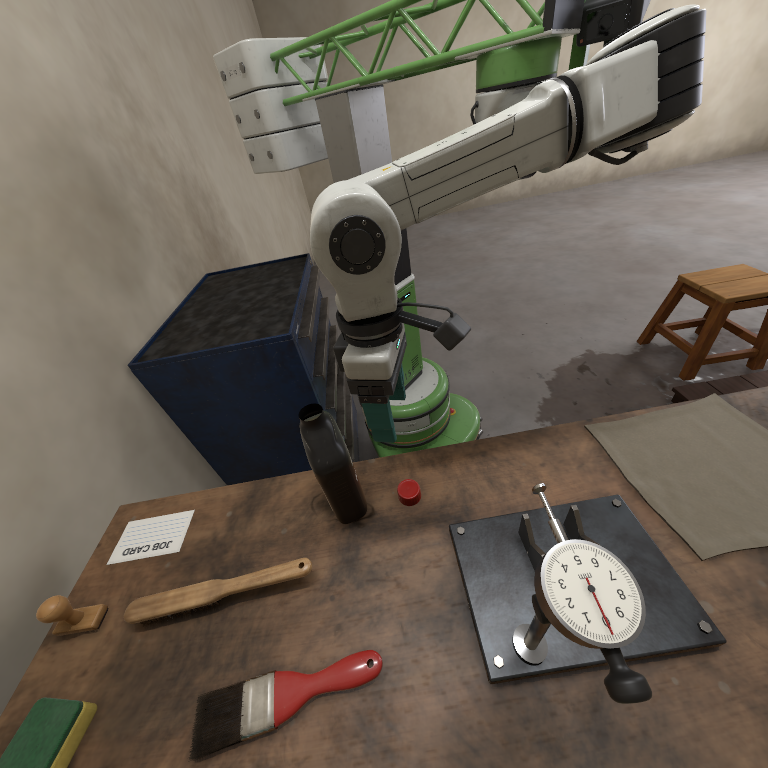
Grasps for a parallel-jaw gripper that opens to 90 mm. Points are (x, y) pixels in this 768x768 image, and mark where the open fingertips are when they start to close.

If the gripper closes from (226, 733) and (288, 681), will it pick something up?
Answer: No

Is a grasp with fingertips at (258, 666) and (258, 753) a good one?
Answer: Yes

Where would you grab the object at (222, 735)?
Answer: [[291, 658], [293, 734]]

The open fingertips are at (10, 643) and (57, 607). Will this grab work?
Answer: No

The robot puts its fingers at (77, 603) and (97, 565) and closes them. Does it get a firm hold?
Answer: No

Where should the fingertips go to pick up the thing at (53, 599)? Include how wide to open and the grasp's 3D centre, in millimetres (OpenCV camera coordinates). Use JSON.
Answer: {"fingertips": [[49, 634], [73, 592]], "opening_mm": 50, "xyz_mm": [-452, 322, 458]}

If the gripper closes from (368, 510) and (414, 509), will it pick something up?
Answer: No

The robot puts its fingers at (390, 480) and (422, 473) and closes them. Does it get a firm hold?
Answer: No

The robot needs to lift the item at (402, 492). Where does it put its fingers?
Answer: [[393, 498], [426, 491]]

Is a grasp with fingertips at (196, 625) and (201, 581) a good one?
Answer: Yes

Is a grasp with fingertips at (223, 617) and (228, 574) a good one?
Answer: Yes

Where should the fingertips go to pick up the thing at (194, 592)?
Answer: [[224, 614], [230, 576]]

